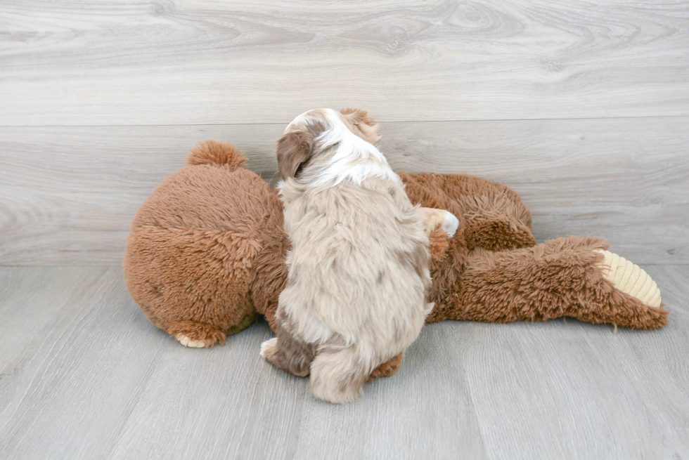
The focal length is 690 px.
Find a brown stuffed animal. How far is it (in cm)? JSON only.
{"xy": [474, 269], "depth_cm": 67.7}
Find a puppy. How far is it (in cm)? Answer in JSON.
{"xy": [347, 254], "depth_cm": 56.2}
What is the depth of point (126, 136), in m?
0.735
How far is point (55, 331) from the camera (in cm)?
68.5
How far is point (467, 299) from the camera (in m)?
0.674
